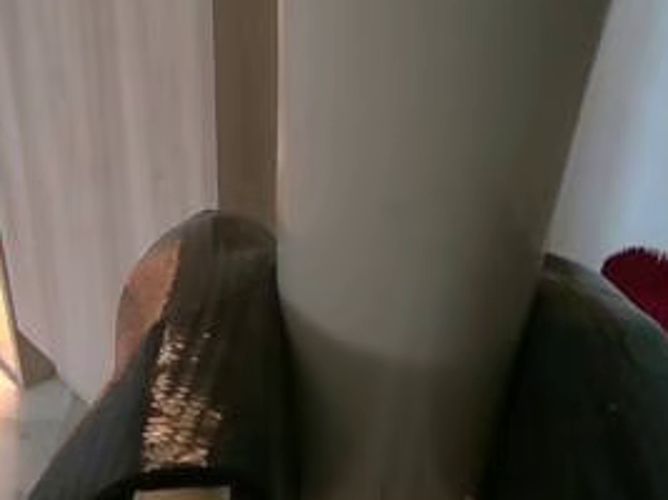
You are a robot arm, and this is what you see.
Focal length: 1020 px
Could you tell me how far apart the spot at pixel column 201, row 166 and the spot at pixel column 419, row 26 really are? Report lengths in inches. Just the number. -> 27.8
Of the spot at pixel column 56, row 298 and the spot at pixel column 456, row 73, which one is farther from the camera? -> spot at pixel column 56, row 298
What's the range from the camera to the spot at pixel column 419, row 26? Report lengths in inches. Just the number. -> 2.5
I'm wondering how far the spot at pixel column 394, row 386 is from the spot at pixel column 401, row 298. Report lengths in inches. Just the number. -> 0.4
